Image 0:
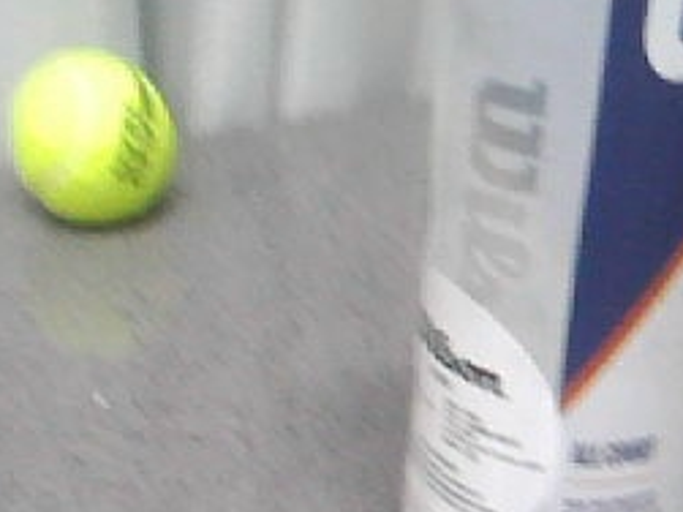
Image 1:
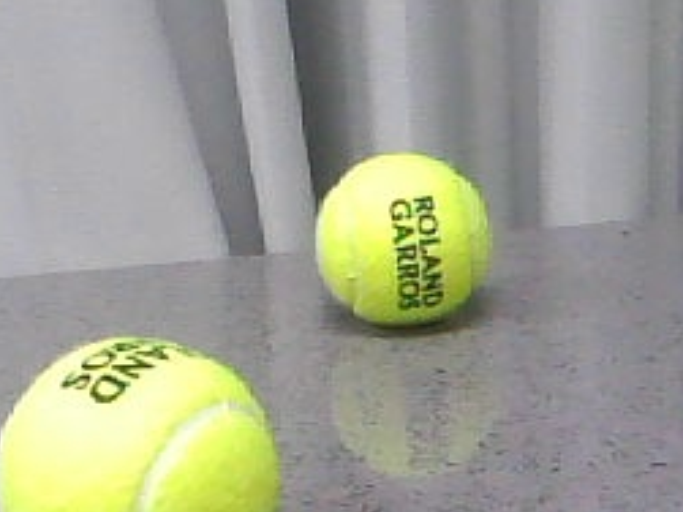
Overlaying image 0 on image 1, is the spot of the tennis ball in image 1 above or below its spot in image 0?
Below.
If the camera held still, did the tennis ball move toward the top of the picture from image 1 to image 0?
Yes.
